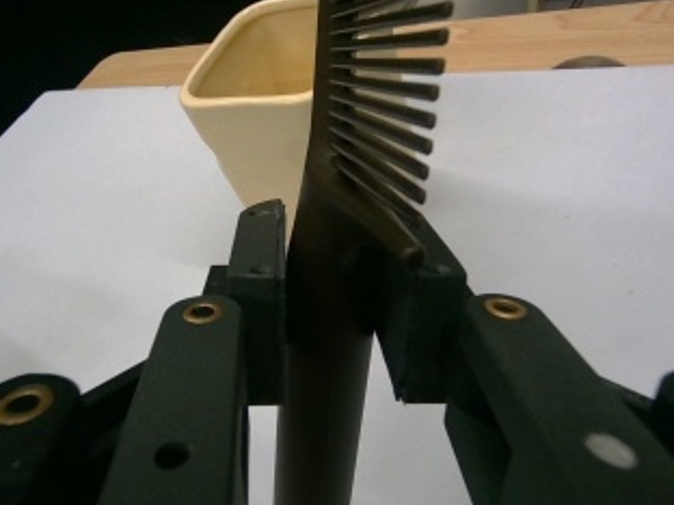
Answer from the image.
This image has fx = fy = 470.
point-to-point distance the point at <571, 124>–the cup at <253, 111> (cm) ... 19.4
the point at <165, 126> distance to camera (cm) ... 40.0
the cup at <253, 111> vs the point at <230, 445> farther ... cup at <253, 111>
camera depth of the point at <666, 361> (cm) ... 19.4
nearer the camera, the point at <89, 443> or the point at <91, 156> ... point at <89, 443>
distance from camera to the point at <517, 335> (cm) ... 7.2
